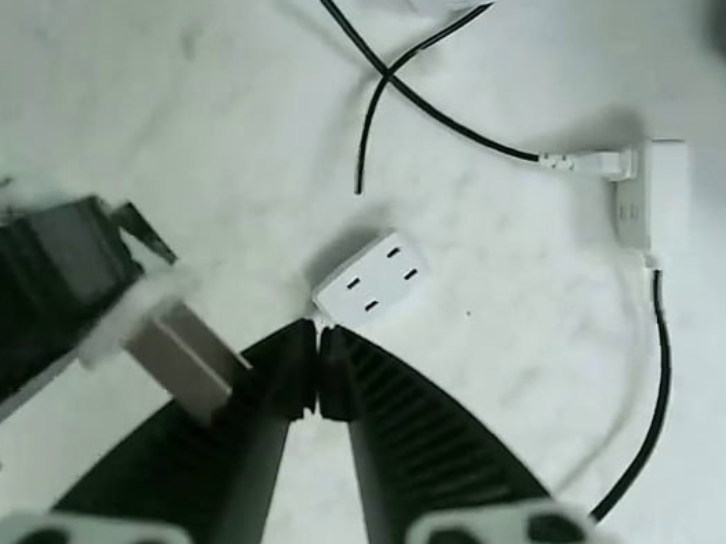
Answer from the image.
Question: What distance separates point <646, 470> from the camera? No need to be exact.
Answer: 0.30m

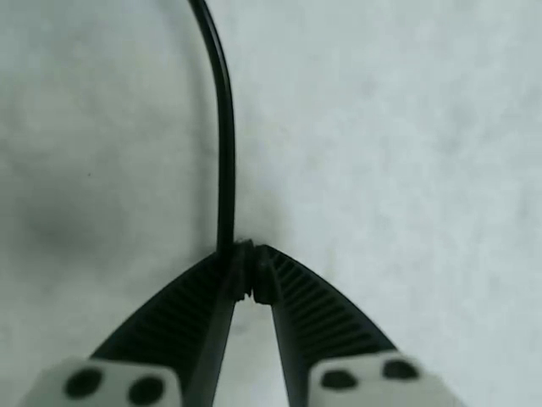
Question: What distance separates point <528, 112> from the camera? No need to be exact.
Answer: 0.11m

